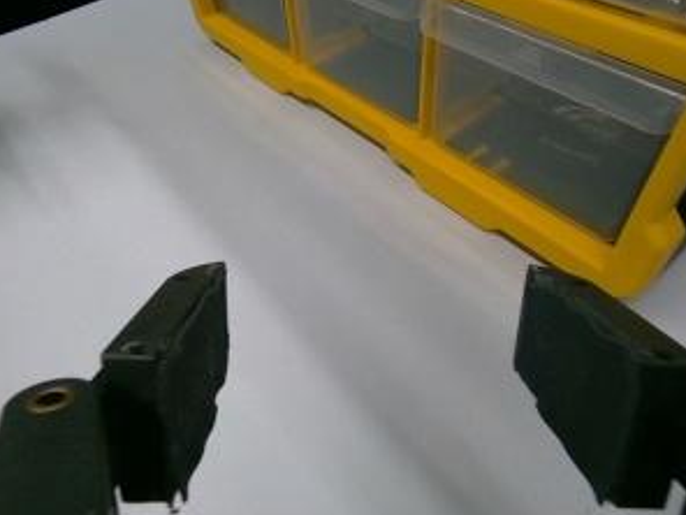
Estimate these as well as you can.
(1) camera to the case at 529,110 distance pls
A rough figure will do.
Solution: 9 inches.
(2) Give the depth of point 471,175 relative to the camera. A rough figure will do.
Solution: 11 inches.
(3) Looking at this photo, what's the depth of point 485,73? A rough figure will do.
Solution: 9 inches.
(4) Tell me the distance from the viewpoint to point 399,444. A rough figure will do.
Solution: 8 inches.
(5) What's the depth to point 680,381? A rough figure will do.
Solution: 3 inches.
